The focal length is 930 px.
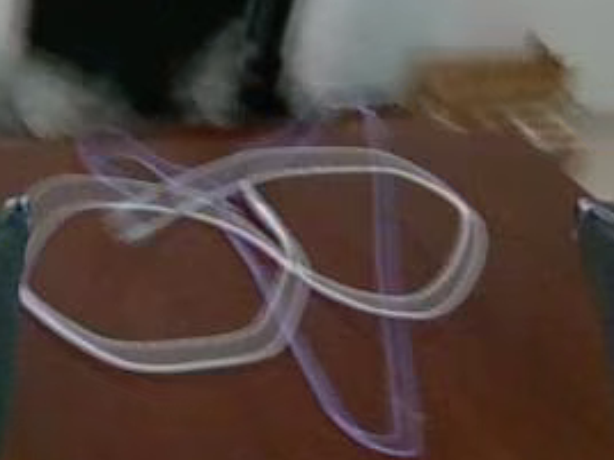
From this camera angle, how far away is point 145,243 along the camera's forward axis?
20.63 inches

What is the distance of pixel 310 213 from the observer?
0.597 m

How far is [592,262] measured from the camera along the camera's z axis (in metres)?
0.111

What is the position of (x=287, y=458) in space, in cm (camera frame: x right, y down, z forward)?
(-0.9, 9.7, 41.8)

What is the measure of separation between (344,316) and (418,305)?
0.165 feet

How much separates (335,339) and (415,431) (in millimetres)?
67

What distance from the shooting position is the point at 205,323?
0.479 metres

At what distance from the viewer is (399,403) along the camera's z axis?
1.532 feet

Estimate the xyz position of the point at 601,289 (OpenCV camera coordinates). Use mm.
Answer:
(33, 6, 111)

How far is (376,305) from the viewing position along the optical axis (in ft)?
1.744

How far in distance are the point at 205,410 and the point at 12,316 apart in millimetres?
335

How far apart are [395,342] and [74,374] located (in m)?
0.172

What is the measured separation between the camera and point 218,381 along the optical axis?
17.61 inches

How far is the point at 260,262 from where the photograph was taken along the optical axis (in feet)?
1.759

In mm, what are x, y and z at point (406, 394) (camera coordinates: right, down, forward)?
(47, 79, 475)

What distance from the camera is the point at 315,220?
59.2 cm
